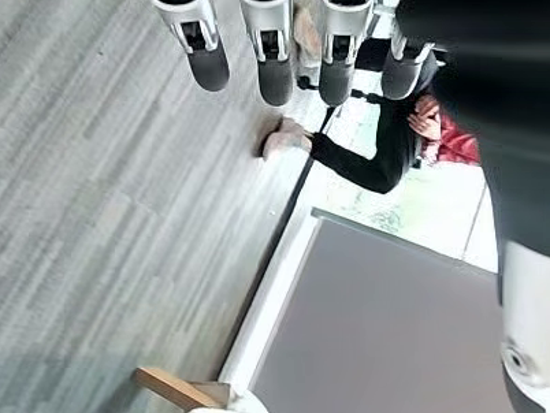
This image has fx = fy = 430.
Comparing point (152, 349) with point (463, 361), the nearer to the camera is point (152, 349).
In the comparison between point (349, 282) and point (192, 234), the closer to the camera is point (192, 234).
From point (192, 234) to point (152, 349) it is 0.34 m.
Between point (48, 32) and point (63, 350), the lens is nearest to point (48, 32).
